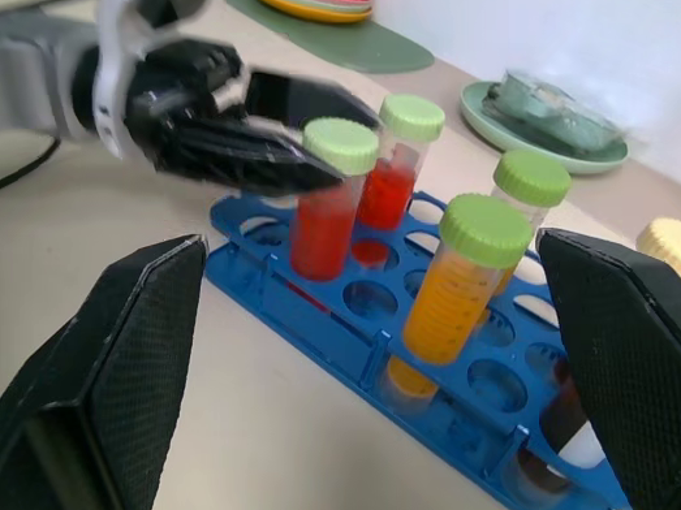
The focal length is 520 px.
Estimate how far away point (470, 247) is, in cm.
18.6
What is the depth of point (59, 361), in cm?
6.1
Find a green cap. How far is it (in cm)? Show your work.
Position in the image: (482, 227)
Endpoints: (447, 210), (525, 249)
Size in pixels = sqrt((525 - 447)**2 + (249 - 210)**2) = 87 px
True size ~ 3.1 cm
Distance from the camera = focal length * true size / size in pixels = 520 * 3.1 / 87 = 18.5 cm
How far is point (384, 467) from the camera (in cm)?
23.6
